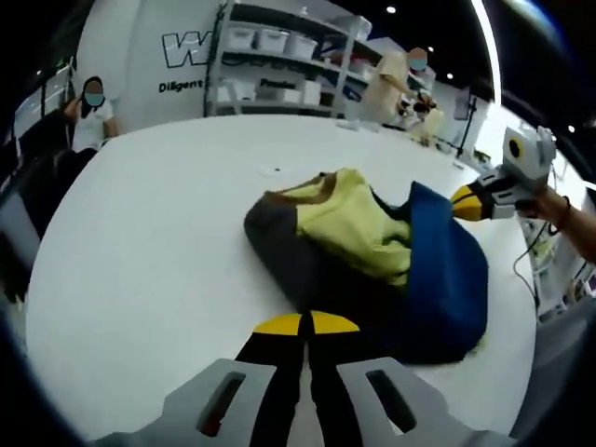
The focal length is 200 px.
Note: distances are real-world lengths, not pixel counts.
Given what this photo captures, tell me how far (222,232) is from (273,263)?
8.3 centimetres

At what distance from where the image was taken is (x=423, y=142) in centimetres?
120.0

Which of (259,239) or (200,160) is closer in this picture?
(259,239)

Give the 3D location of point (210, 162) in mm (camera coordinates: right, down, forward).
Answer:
(-173, -115, 334)

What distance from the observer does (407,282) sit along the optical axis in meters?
0.12

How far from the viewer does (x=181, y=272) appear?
155 millimetres

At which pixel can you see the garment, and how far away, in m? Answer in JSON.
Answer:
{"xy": [372, 261], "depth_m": 0.128}

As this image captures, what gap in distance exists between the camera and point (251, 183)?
0.962 ft

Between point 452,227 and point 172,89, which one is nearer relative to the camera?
point 452,227

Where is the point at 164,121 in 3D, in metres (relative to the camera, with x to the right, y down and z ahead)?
(-1.562, -1.151, 1.613)

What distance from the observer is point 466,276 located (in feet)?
0.41

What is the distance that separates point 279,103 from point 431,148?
1537mm

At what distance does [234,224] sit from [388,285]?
0.17 metres

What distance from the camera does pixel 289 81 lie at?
2211mm

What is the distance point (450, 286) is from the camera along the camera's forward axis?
113 mm

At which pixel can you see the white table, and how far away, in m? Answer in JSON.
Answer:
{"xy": [140, 242], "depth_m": 0.166}

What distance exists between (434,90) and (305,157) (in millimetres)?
5889

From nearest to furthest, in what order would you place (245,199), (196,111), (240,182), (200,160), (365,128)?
1. (245,199)
2. (240,182)
3. (200,160)
4. (365,128)
5. (196,111)

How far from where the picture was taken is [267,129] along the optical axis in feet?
1.89
